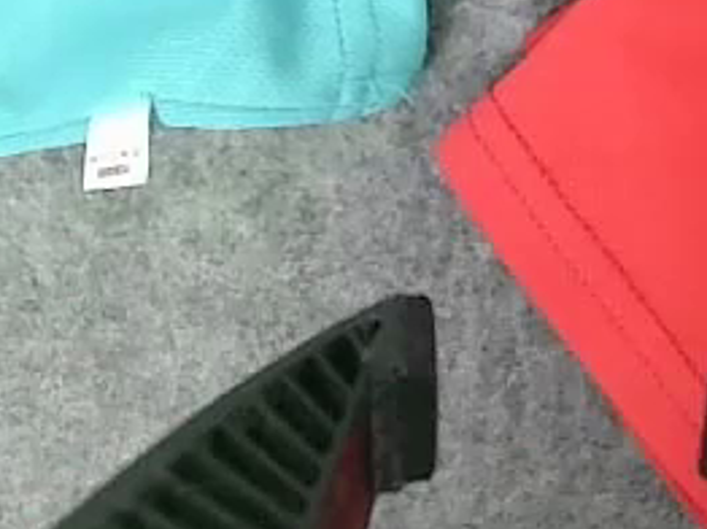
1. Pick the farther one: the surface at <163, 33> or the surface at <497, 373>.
The farther one is the surface at <497, 373>.
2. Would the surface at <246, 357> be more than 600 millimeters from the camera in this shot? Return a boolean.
False
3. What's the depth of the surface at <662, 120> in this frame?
About 213 millimeters from the camera.
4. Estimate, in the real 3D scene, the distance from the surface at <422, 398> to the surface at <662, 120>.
108 millimeters or so.
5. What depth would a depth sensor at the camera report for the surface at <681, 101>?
212 millimeters, roughly.
